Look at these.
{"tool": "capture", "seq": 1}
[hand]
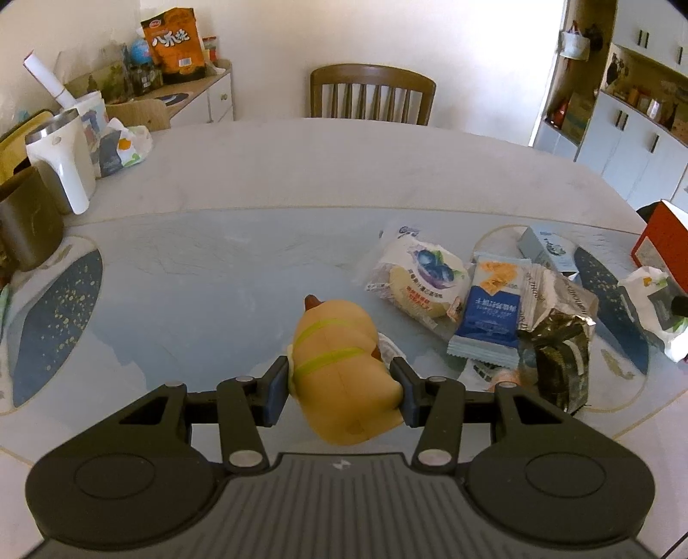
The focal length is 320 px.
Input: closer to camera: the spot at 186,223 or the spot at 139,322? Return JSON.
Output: {"value": "spot at 139,322"}
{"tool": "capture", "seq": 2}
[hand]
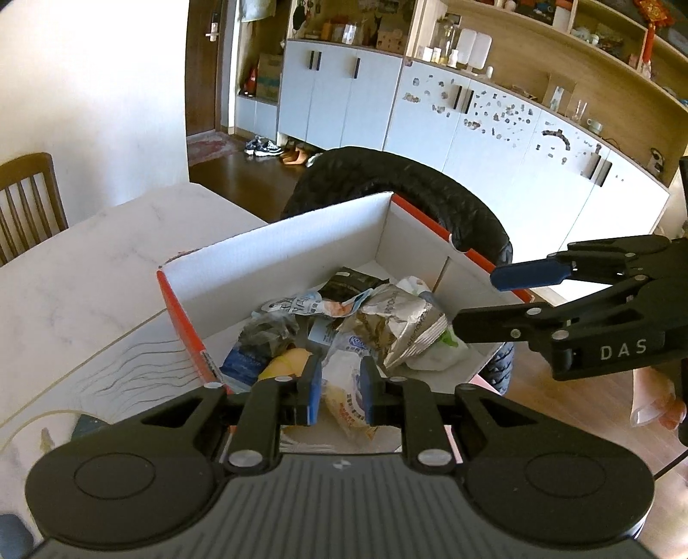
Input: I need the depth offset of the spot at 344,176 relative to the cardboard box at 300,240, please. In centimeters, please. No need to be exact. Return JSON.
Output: {"value_cm": 35}
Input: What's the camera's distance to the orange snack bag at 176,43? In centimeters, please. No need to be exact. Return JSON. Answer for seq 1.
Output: {"value_cm": 67}
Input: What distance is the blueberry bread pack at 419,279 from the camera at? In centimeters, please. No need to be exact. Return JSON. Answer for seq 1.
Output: {"value_cm": 22}
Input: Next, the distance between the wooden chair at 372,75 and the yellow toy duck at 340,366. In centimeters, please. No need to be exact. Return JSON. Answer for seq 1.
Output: {"value_cm": 116}
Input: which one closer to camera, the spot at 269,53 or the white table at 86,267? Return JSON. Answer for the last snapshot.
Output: {"value": "white table at 86,267"}
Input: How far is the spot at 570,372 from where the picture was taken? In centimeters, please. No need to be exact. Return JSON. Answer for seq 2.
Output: {"value_cm": 9}
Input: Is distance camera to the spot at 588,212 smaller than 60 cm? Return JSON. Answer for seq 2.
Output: {"value": false}
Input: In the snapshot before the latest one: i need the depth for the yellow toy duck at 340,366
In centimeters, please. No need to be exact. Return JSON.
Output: {"value_cm": 12}
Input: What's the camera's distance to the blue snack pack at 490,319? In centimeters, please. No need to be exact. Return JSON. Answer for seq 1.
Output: {"value_cm": 21}
